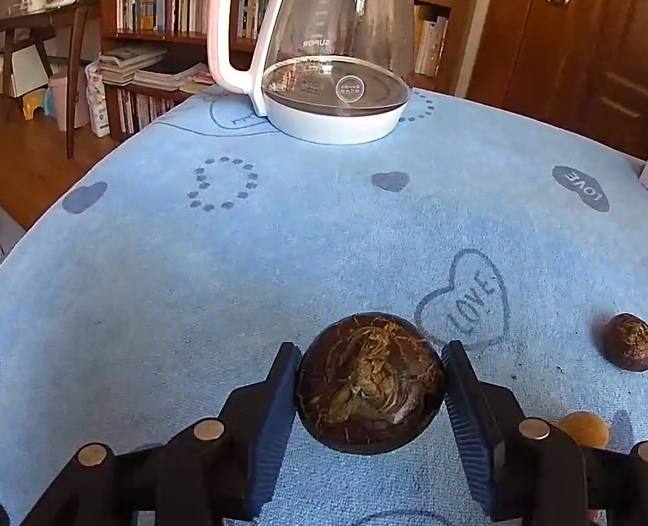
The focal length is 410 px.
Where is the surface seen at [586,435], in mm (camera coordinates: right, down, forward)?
(122, 85, 152)

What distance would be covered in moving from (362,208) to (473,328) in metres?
0.117

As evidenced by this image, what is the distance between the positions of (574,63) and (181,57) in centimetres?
158.5

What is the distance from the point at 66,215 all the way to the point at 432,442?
26.9 centimetres

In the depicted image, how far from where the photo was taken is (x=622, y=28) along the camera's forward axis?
0.832m

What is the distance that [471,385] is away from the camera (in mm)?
95

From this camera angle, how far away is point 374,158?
339 mm

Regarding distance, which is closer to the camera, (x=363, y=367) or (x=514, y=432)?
(x=514, y=432)

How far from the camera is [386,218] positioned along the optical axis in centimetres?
28.3

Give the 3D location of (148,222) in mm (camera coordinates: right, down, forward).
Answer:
(-117, -26, 251)

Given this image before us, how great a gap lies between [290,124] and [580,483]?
1.147ft

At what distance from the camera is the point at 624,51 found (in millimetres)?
870

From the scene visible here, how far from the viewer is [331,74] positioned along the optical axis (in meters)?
0.322

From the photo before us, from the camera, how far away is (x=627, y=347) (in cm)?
19.4

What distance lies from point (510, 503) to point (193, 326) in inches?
6.96

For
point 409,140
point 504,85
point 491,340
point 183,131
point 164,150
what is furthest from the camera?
point 504,85

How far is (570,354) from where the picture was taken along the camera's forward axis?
0.690 ft

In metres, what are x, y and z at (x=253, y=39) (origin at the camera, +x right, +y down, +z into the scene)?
(-0.274, -0.796, 1.290)

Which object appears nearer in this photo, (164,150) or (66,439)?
(66,439)

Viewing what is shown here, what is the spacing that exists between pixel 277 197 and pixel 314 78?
0.120 m

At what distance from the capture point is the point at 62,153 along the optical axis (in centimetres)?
176.9

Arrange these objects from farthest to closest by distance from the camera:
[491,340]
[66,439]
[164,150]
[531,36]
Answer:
[531,36] → [164,150] → [491,340] → [66,439]

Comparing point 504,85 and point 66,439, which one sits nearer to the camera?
point 66,439
